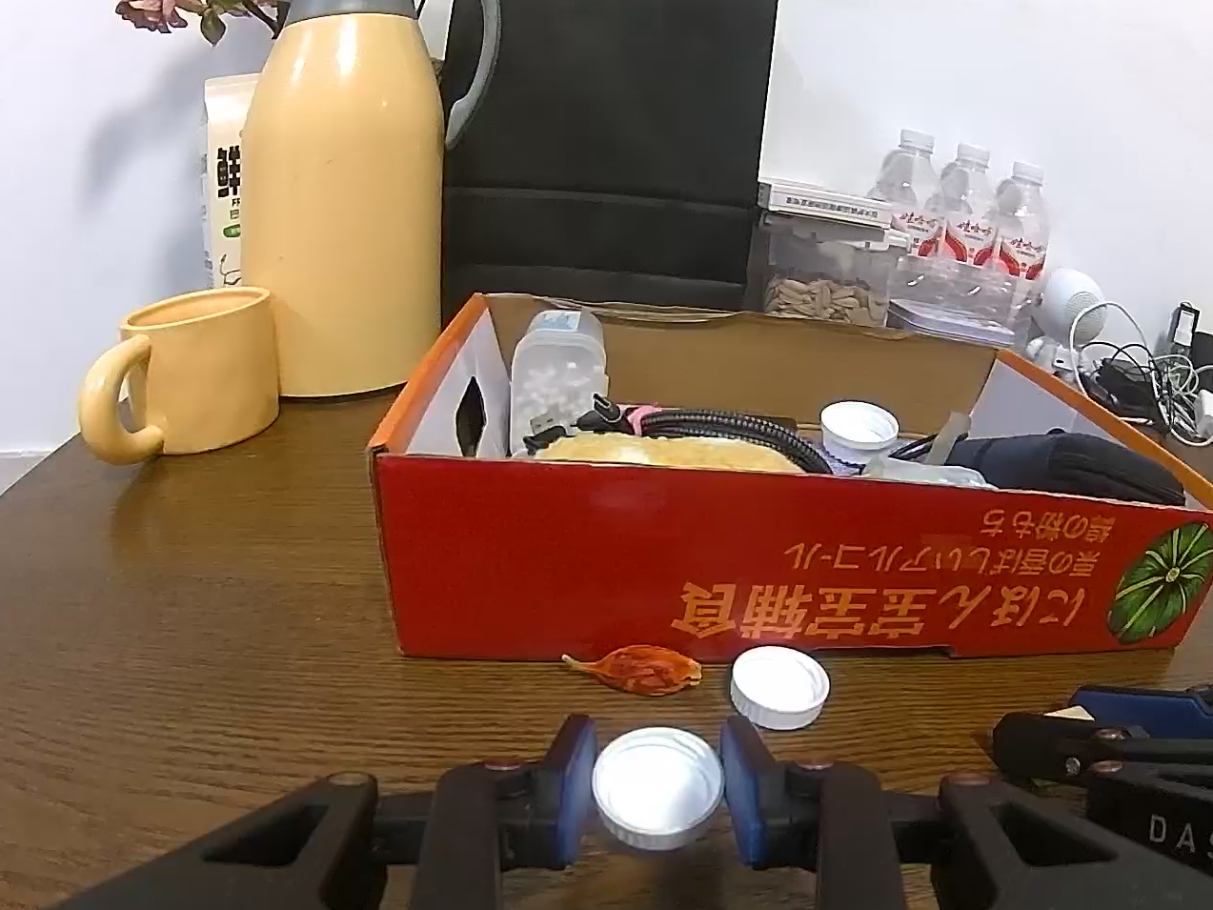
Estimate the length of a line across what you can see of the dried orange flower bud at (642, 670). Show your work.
Actual size ~ 3.9 cm
Opposite edges: (575, 670), (701, 670)
Size in pixels = 701 - 575 = 126 px
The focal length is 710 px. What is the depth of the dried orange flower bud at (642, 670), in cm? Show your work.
Distance from the camera = focal length * actual size / size in pixels = 710 * 3.9 / 126 = 22.0 cm
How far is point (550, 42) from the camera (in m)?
0.44
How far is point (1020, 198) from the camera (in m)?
0.58
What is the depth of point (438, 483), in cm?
18.2
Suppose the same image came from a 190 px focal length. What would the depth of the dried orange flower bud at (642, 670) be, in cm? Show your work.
Distance from the camera = focal length * actual size / size in pixels = 190 * 3.9 / 126 = 5.9 cm
